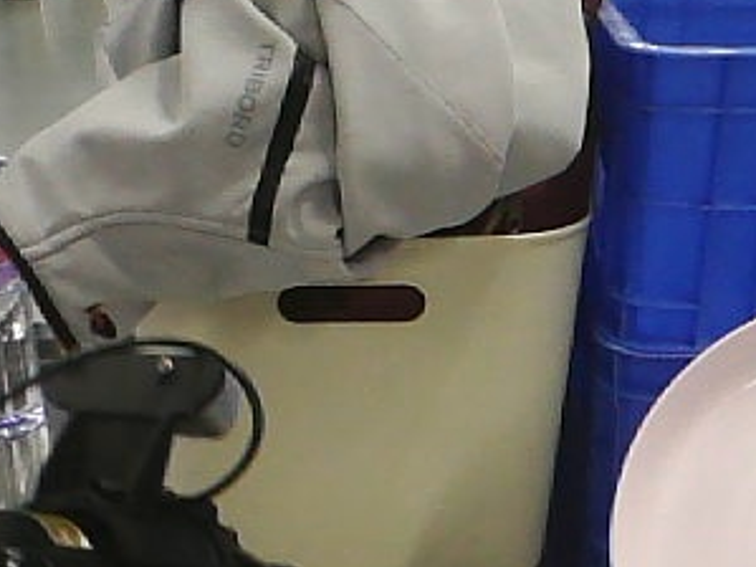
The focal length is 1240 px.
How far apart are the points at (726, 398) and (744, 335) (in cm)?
2.3
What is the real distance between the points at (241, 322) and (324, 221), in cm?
12.7
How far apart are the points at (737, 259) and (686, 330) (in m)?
0.04
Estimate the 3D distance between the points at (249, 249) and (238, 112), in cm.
5.9
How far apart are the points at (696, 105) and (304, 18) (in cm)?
20.9
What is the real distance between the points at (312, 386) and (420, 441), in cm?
6.8
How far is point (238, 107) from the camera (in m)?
0.52
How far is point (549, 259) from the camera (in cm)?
64.3
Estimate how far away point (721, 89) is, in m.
0.61
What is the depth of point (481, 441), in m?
0.68
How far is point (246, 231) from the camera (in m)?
0.54
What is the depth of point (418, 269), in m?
0.64
